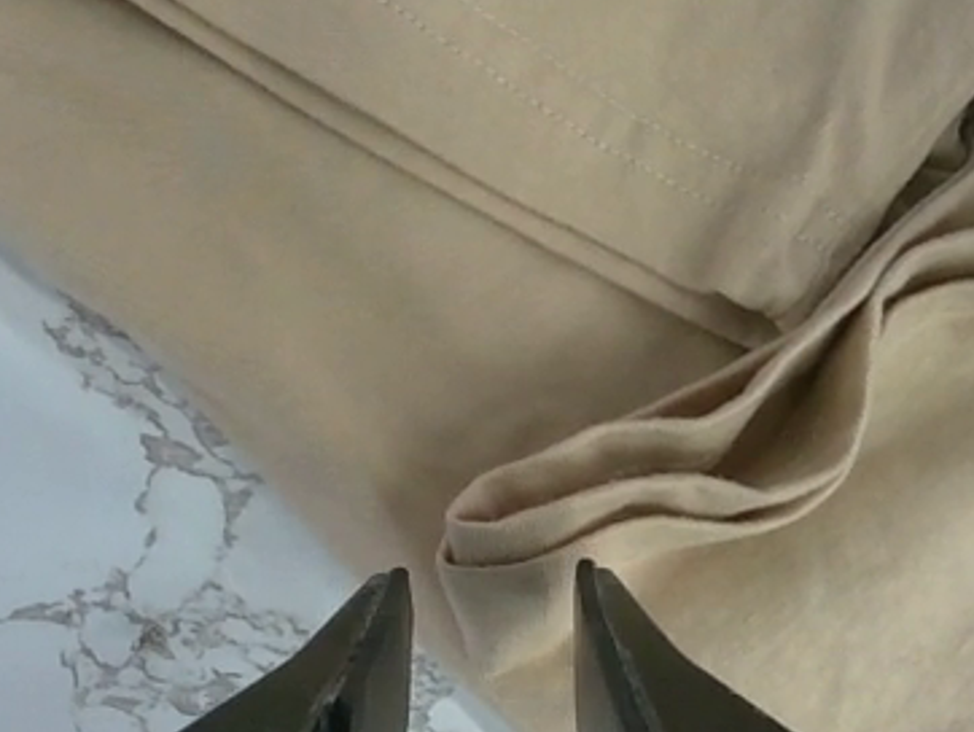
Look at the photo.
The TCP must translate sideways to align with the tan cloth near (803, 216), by 51 millimetres to the right.
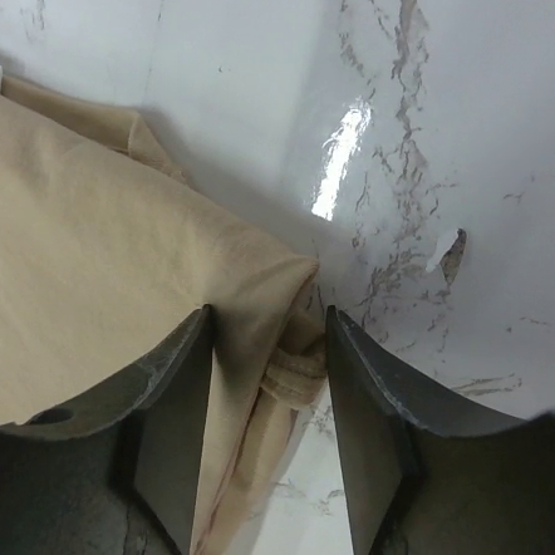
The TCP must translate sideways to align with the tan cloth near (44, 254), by 84 millimetres to the left.
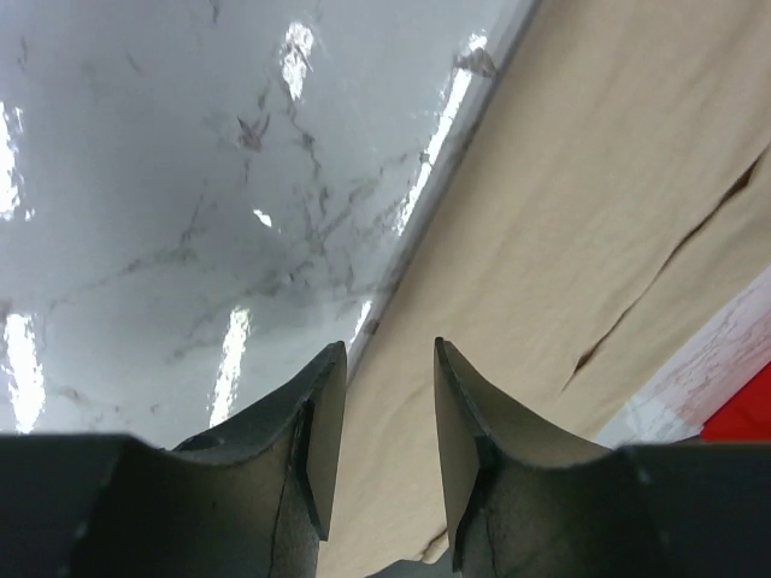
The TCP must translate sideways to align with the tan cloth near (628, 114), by 82 millimetres to the right.
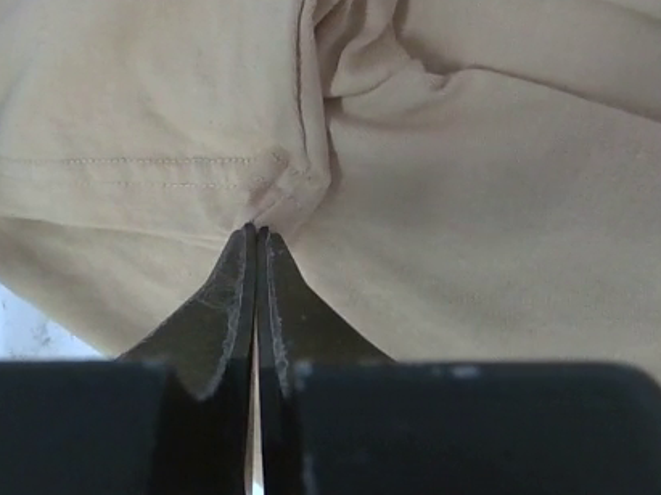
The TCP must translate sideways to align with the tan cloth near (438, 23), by 39 millimetres to the right.
